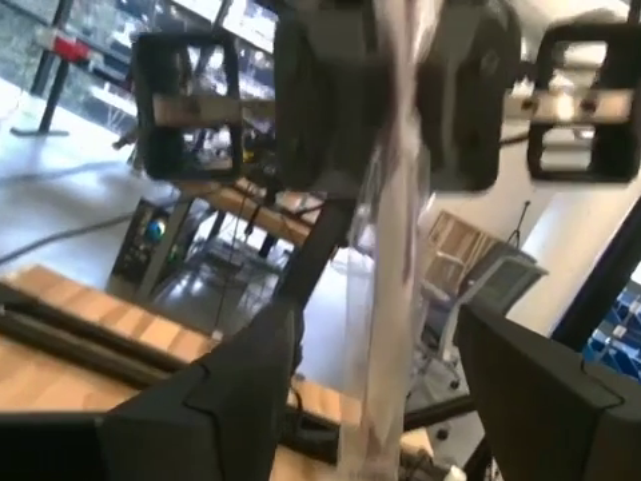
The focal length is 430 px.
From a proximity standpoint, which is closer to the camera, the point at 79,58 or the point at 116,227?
the point at 116,227

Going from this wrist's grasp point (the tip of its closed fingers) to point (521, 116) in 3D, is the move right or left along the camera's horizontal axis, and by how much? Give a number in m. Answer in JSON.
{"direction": "right", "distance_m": 0.057}

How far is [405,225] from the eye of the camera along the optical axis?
9.5 centimetres

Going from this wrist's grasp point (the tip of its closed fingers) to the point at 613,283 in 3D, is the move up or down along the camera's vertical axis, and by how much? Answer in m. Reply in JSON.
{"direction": "down", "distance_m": 0.037}

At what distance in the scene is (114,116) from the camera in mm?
4208

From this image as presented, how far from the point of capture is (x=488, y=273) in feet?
7.757

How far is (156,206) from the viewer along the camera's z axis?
7.871 ft

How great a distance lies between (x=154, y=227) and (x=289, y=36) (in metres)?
2.436

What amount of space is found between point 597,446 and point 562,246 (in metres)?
4.559

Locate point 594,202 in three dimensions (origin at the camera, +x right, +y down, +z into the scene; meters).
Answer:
(2.523, -0.351, 3.834)

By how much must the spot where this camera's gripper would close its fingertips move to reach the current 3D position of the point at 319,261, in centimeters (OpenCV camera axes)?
(-1.6, 0.7, 46.0)

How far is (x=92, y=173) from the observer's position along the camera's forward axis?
12.484 ft

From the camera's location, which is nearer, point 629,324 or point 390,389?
point 390,389

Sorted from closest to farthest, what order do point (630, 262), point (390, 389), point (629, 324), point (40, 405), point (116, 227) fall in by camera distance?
point (390, 389)
point (40, 405)
point (630, 262)
point (116, 227)
point (629, 324)

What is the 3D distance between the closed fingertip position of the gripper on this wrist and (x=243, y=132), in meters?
0.100

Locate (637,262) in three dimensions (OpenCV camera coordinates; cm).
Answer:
(41.1, 2.8, 53.6)

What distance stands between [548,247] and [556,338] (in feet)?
13.010

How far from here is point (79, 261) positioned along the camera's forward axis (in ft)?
8.022

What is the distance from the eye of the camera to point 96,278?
2357 mm

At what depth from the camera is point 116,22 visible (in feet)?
13.270

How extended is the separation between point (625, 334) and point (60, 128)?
5.846 metres

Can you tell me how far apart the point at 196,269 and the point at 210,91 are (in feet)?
8.808

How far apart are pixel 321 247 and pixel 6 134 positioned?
13.539 feet

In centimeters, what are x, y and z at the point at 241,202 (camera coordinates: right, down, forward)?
(-31.9, -15.3, 177.0)

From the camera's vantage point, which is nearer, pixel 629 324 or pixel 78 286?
pixel 78 286

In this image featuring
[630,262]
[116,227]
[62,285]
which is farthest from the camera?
[116,227]

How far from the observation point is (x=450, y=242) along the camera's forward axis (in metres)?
4.620
